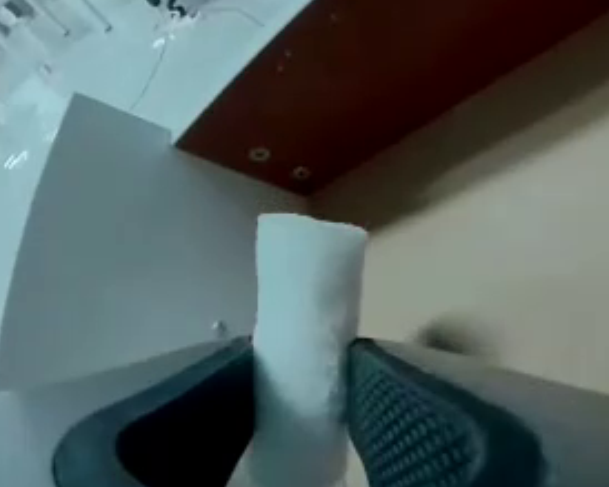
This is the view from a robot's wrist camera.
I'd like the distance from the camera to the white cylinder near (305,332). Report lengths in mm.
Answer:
It's about 103 mm away.
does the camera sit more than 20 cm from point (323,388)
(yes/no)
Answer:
No.
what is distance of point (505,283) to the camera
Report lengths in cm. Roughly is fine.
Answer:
15 cm.
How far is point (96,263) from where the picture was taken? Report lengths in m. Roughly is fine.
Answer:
I'd say 0.13 m.
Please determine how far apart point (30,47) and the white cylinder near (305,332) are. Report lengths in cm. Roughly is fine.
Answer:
About 366 cm apart.
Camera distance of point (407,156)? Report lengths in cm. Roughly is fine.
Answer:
It's 19 cm away.
